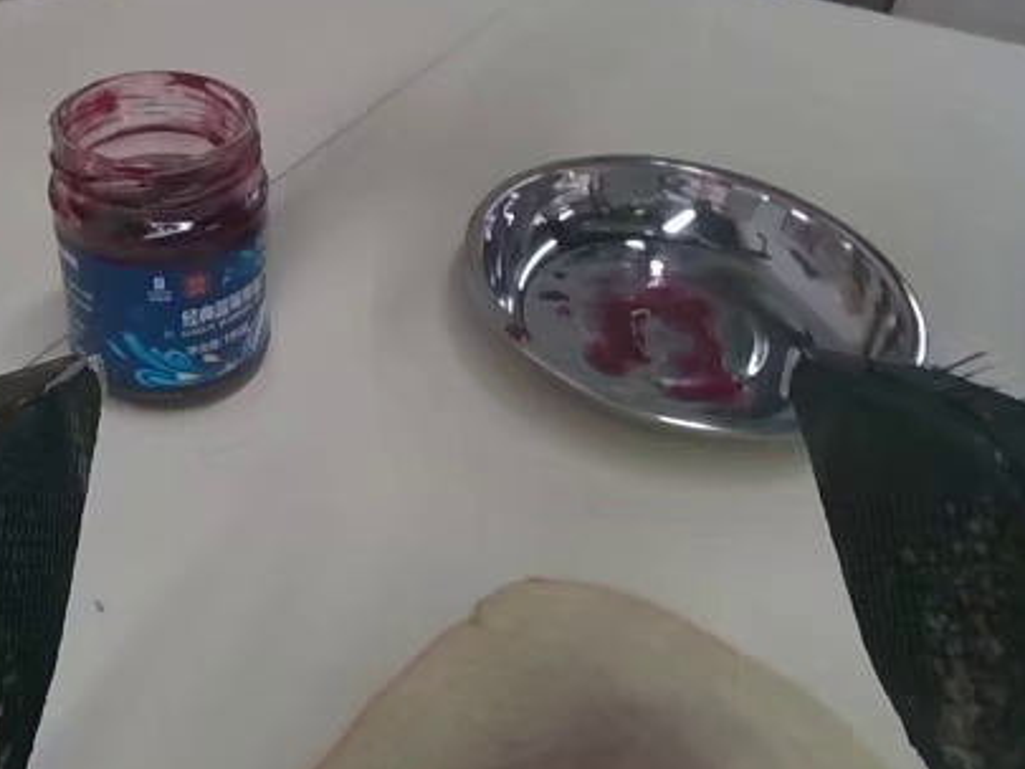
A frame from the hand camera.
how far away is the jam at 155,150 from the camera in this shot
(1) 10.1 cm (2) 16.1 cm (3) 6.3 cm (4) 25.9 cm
4
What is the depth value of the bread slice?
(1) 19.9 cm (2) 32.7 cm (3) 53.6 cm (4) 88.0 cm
1
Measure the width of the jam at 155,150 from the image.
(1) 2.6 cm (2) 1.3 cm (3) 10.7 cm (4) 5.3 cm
4
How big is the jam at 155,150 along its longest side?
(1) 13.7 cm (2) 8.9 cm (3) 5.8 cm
2
